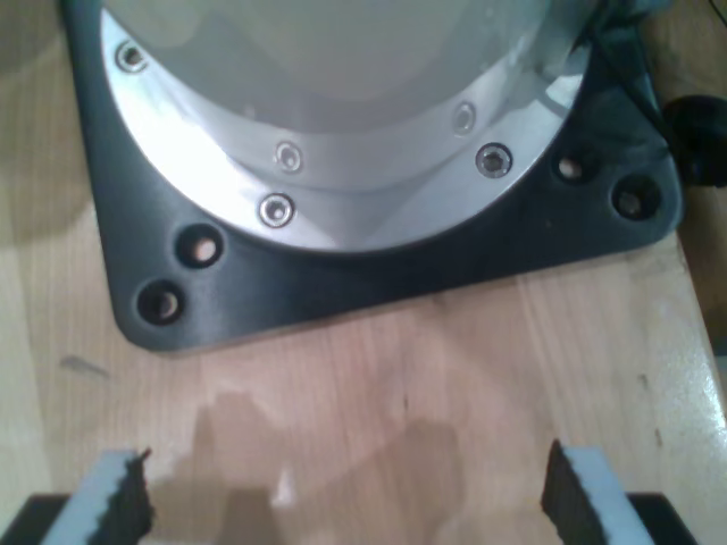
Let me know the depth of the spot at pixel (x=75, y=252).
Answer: About 18.5 cm
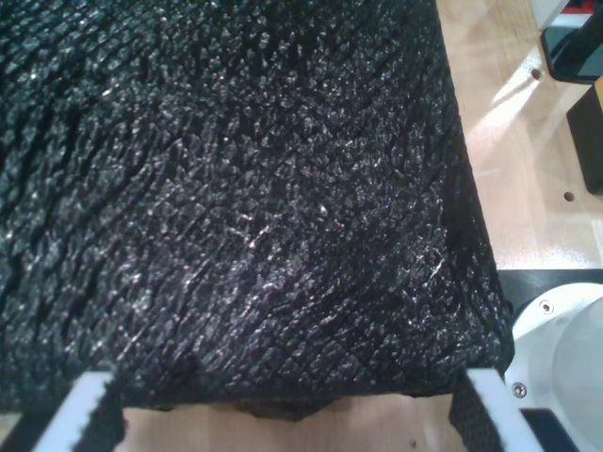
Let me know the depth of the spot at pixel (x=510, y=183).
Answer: About 39.0 cm
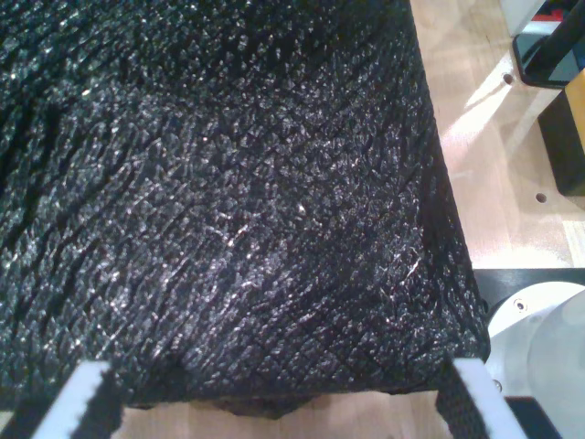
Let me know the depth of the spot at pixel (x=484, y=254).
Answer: About 36.7 cm
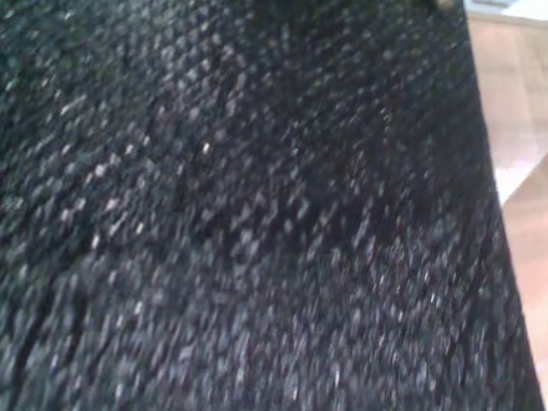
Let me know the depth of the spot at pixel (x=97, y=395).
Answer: About 26.8 cm
